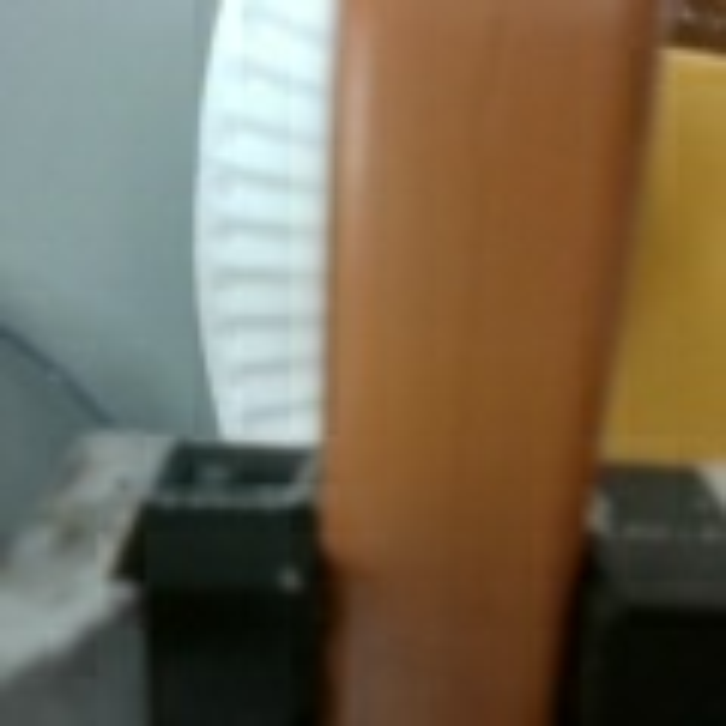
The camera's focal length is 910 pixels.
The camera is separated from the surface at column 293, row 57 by 155 mm.
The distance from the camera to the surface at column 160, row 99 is 200 mm.
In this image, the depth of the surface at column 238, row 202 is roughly 166 mm.
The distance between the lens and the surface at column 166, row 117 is 200 mm.
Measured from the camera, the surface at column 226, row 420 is 177 mm away.
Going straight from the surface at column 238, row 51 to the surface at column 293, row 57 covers 10 mm.
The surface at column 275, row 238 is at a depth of 166 mm.
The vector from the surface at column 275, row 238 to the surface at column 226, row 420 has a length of 37 mm.
